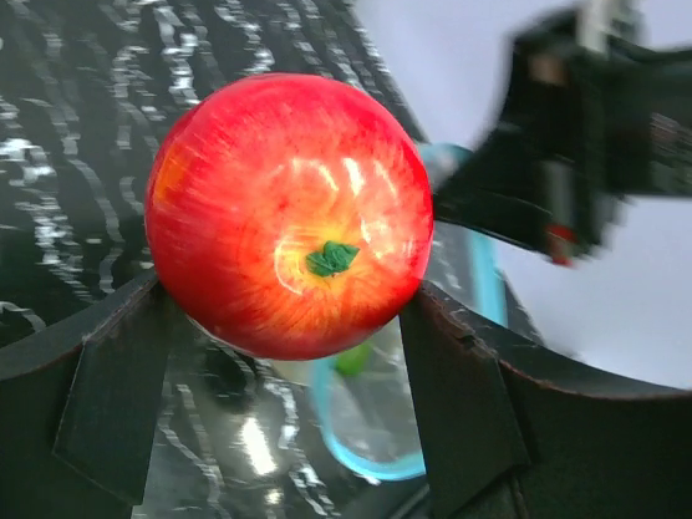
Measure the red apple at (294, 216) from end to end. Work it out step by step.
True size ≈ 7.0 cm
Endpoints: (146, 216), (432, 216)
Size in pixels = 432 - 146 = 286 px
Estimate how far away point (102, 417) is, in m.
0.092
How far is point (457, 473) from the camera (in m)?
0.097
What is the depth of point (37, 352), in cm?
8.2
